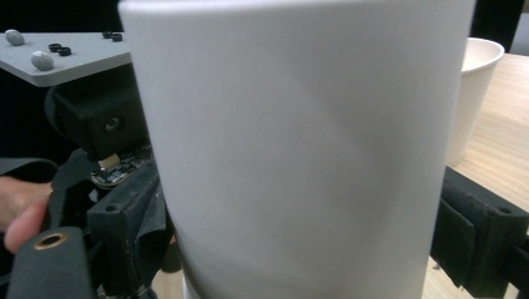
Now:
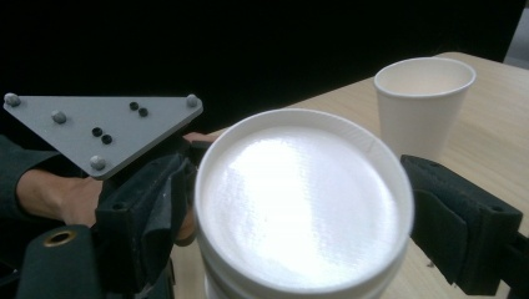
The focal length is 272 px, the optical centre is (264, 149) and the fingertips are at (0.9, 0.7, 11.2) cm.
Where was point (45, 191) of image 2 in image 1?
[11, 196]
